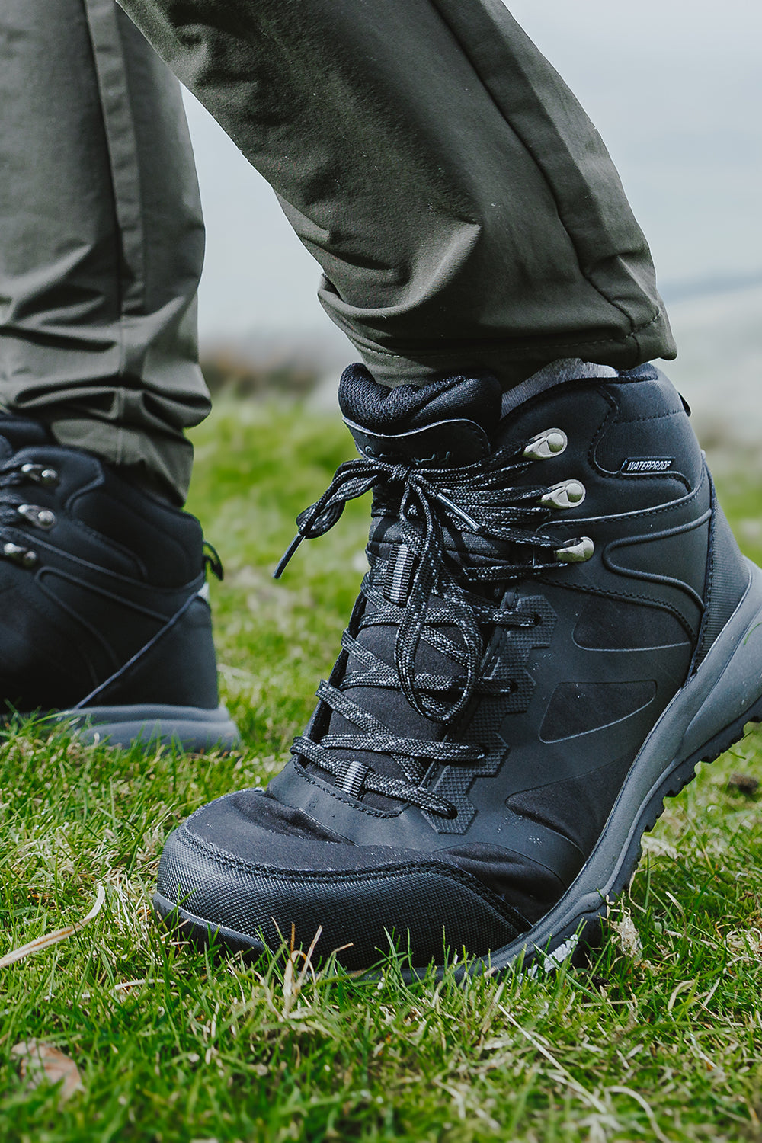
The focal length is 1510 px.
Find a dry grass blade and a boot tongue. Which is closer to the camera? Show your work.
Dry grass blade: pixel (289, 971), depth: about 40.3 cm
Boot tongue: pixel (414, 441), depth: about 46.1 cm
Depths: 40.3 < 46.1
Closer: dry grass blade
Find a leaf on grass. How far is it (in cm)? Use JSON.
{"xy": [48, 1067], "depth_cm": 36.8}
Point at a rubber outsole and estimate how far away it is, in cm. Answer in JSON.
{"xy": [152, 726], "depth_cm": 63.7}
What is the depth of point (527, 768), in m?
0.47
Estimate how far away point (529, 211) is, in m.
0.43
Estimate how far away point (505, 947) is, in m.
0.45
